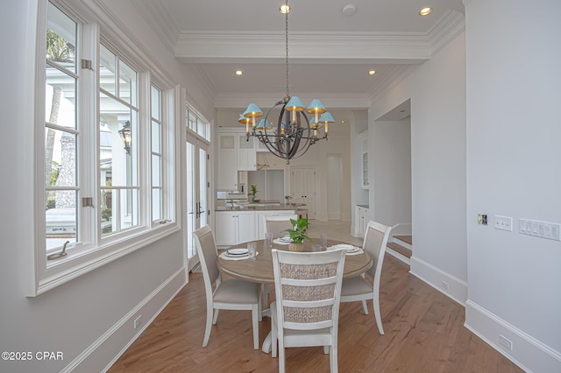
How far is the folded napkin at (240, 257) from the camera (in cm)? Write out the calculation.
Edge pixels: (218, 256), (258, 255)
Real span ≈ 34.0 cm
Apparent span = √((258 − 218)² + (256 − 255)²) = 40 px
Focal length ≈ 250 px
Distance from the camera = focal length × real span ÷ apparent span = 250 × 34.0 ÷ 40 = 212.5 cm
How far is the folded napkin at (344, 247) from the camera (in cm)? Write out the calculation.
Edge pixels: (327, 247), (363, 252)
Real span ≈ 33.4 cm
Apparent span = √((363 − 327)² + (252 − 247)²) = 36 px
Distance from the camera = focal length × real span ÷ apparent span = 250 × 33.4 ÷ 36 = 231.9 cm
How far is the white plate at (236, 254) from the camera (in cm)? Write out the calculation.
Edge pixels: (224, 254), (248, 254)
Real span ≈ 20.7 cm
Apparent span = 248 − 224 = 24 px
Distance from the camera = focal length × real span ÷ apparent span = 250 × 20.7 ÷ 24 = 215.6 cm
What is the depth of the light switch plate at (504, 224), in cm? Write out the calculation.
Edge pixels: (494, 223), (512, 223)
Real span ≈ 14.5 cm
Apparent span = 512 − 494 = 18 px
Distance from the camera = focal length × real span ÷ apparent span = 250 × 14.5 ÷ 18 = 201.4 cm
